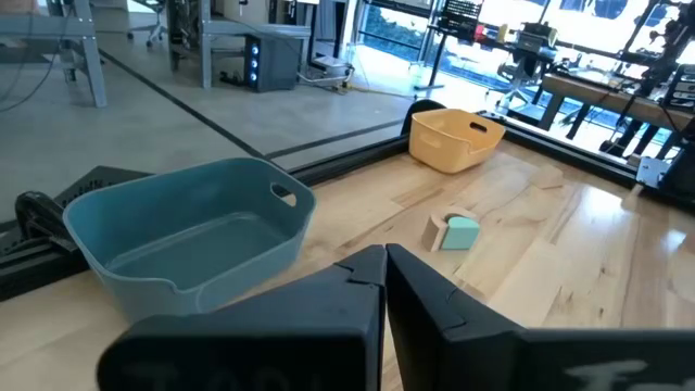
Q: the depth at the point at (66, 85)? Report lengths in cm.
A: 260.5 centimetres.
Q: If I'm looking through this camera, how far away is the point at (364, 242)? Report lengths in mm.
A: 348 millimetres.
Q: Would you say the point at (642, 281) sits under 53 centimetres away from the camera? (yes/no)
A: Yes.
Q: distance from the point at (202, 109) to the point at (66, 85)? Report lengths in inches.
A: 39.2 inches.
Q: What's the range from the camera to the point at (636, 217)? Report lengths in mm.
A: 512 millimetres.
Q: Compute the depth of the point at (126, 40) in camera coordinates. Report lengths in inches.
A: 158.2 inches.
